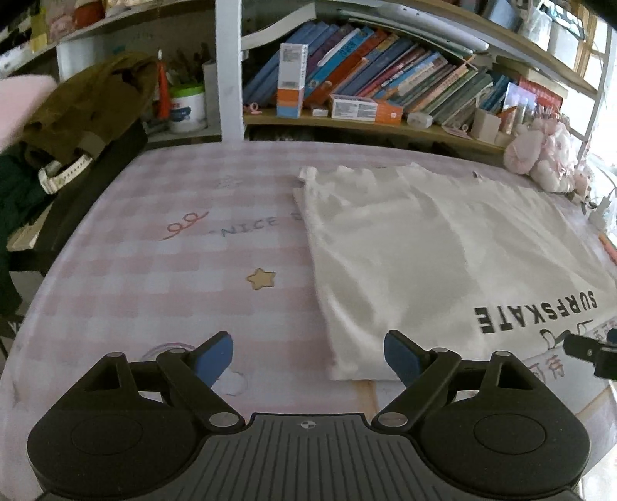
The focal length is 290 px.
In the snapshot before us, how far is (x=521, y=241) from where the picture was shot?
32.5 centimetres

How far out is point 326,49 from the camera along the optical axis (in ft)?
1.432

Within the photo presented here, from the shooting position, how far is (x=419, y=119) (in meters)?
0.502

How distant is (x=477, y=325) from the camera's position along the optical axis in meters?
0.226

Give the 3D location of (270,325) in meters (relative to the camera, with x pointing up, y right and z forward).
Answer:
(-0.047, -0.030, 0.218)

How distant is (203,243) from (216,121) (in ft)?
1.127

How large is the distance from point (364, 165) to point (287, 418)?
0.430m

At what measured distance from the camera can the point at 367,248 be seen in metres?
0.288

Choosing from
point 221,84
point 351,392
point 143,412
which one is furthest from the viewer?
point 221,84

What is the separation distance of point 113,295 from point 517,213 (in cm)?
55.2

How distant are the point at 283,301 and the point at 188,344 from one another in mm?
85

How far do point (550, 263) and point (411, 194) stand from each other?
0.231m

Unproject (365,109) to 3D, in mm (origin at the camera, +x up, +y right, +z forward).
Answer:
(294, 107, 482)

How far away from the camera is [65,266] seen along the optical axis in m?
0.239

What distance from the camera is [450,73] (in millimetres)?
468

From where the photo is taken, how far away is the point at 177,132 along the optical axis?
19.61 inches

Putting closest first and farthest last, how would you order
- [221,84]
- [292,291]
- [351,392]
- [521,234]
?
[351,392]
[292,291]
[521,234]
[221,84]

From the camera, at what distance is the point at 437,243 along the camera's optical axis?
0.300 metres

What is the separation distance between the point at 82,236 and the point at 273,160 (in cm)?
29.8

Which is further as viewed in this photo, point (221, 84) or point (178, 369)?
point (221, 84)

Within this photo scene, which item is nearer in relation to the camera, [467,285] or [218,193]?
[467,285]

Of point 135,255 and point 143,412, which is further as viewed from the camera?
point 135,255

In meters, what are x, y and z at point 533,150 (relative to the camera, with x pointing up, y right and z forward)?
(0.259, 0.507, 0.467)
